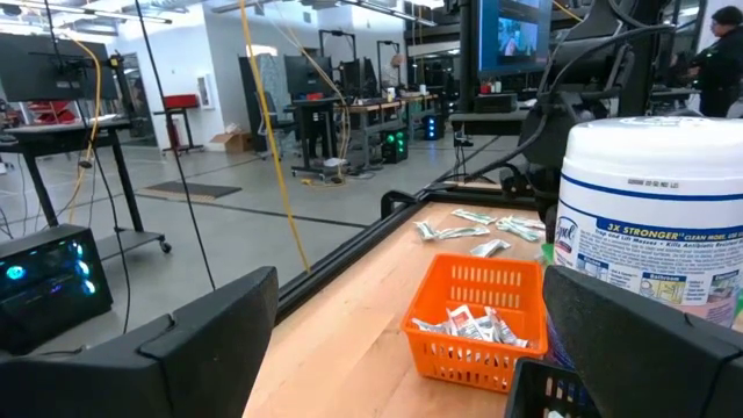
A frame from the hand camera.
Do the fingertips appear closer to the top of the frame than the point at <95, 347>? Yes.
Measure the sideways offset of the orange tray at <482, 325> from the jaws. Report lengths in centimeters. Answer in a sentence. The horizontal offset in the image from the tool tip to the orange tray at <482, 325> is 9.2 cm right.
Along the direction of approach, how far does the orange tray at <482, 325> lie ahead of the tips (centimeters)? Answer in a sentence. Ignoring sideways offset, the orange tray at <482, 325> is ahead of the fingertips along the gripper's pointing direction by 20.5 cm.
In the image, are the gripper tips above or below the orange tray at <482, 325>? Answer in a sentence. In the image, the gripper tips are above the orange tray at <482, 325>.
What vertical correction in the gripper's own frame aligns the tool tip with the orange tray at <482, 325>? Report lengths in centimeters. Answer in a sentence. The TCP, moving up or down in the end effector's frame to center on the orange tray at <482, 325>, needs to go 16.8 cm down.
